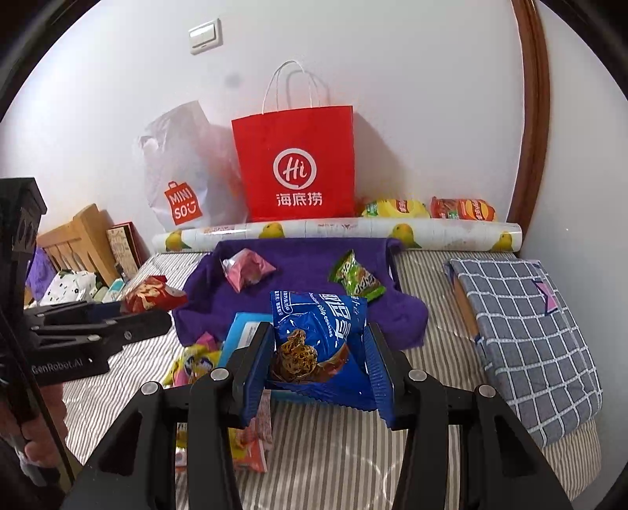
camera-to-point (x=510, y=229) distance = 39.8 cm
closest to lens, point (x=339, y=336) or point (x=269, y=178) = point (x=339, y=336)
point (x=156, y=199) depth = 47.5 cm
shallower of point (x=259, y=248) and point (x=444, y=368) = point (x=444, y=368)
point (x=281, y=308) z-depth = 11.9 cm
